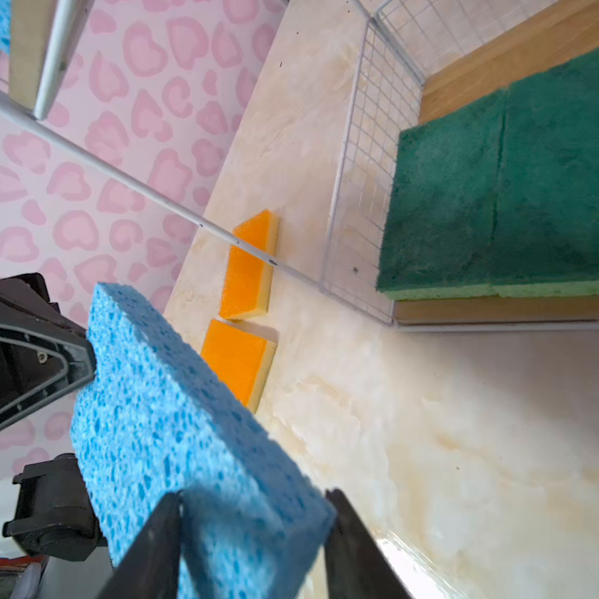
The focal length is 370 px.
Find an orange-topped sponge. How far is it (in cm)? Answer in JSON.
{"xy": [250, 275], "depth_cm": 41.1}
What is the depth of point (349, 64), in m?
0.41
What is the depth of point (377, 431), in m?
0.25
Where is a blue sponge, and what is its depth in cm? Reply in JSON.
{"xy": [163, 431], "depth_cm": 10.5}
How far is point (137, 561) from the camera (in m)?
0.07
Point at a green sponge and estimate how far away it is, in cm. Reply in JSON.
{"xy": [442, 200], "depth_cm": 22.4}
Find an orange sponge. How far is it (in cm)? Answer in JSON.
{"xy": [235, 352], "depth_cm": 38.8}
